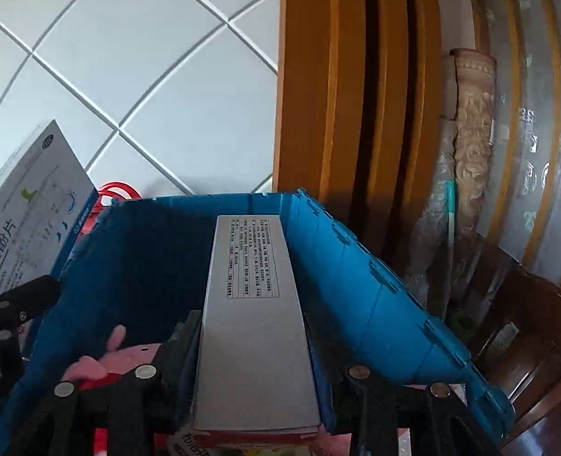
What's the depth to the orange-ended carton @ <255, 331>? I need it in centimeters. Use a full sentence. Relative to the camera, the orange-ended carton @ <255, 331> sits at a depth of 10.3cm.
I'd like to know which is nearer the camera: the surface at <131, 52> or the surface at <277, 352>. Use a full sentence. Depth-wise, of the surface at <131, 52> and the surface at <277, 352>, the nearer is the surface at <277, 352>.
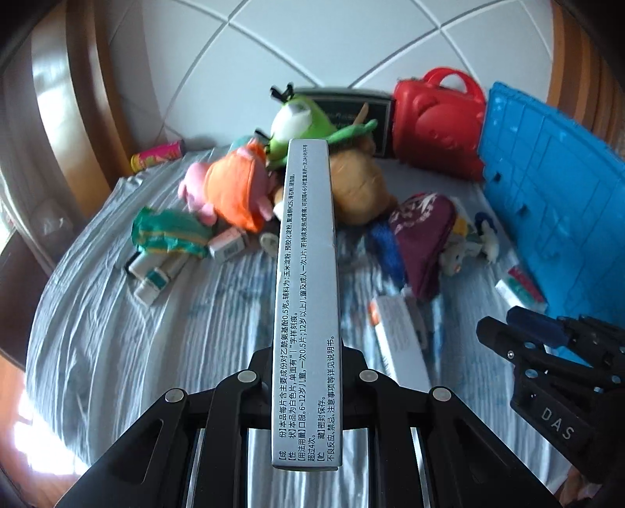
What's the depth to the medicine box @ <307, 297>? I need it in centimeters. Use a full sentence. Relative to the camera, the medicine box @ <307, 297> sits at a depth of 7.6cm.
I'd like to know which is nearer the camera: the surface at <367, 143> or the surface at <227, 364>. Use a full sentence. Depth-wise, of the surface at <367, 143> and the surface at <227, 364>, the nearer is the surface at <227, 364>.
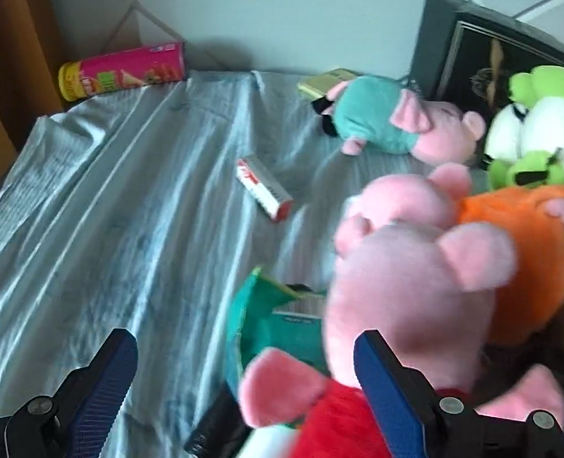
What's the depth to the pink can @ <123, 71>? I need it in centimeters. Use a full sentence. Relative to the camera, the pink can @ <123, 71> sits at a depth of 46.5cm.
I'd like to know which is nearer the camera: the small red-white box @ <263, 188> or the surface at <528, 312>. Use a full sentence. Depth-wise, of the small red-white box @ <263, 188> and the surface at <528, 312>, the nearer is the surface at <528, 312>.
